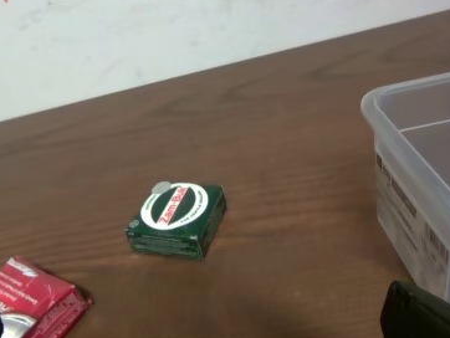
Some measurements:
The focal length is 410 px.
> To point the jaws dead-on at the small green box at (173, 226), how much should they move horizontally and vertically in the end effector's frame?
left 0.5 cm and down 11.0 cm
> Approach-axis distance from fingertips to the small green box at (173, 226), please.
approx. 18.6 cm
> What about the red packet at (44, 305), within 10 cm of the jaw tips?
no
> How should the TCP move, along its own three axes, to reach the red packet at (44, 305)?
left 9.0 cm, down 13.2 cm and forward 12.8 cm
